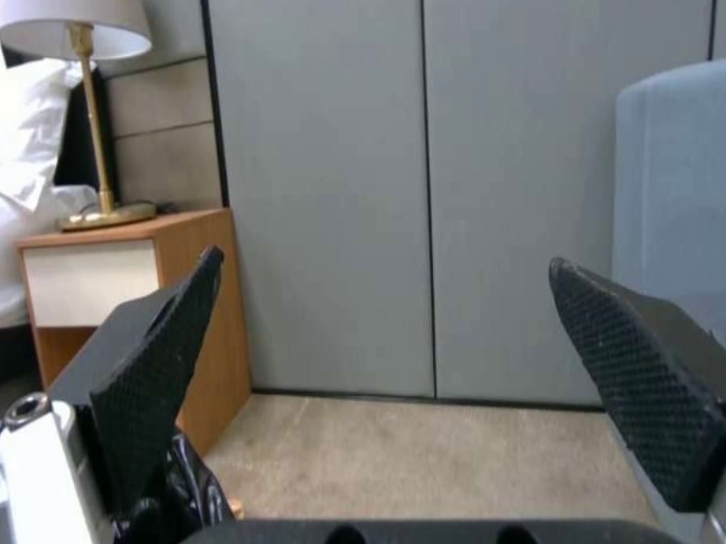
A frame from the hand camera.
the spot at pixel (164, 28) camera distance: 1.01 metres
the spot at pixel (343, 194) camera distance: 0.98 metres
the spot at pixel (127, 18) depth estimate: 0.88 metres
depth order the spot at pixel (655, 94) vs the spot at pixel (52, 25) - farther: The spot at pixel (52, 25)
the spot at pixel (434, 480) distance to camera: 0.78 metres
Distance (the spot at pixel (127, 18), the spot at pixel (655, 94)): 1.08 metres
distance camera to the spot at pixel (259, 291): 1.09 metres
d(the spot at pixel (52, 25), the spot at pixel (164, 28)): 0.24 metres
